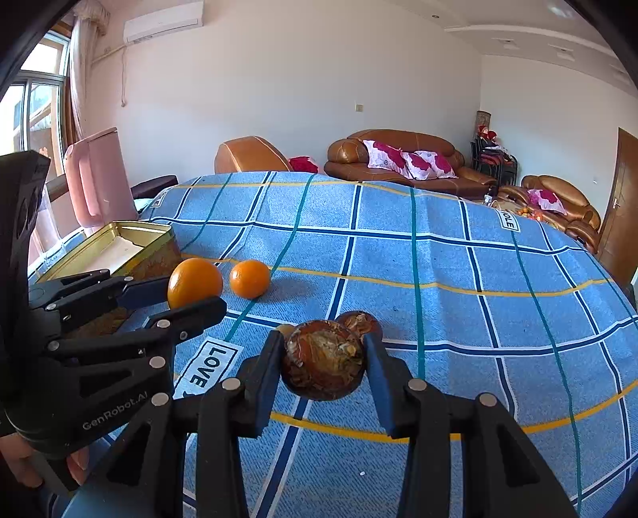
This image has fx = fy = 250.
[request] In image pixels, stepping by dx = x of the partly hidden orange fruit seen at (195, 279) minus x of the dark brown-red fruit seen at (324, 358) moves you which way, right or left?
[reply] left
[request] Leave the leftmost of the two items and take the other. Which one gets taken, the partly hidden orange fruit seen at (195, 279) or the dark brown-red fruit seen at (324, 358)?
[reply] the dark brown-red fruit
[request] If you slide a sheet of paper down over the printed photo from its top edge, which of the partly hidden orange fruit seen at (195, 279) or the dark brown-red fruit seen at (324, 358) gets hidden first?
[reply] the partly hidden orange fruit
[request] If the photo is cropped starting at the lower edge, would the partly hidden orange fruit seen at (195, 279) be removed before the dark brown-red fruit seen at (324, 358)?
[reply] no
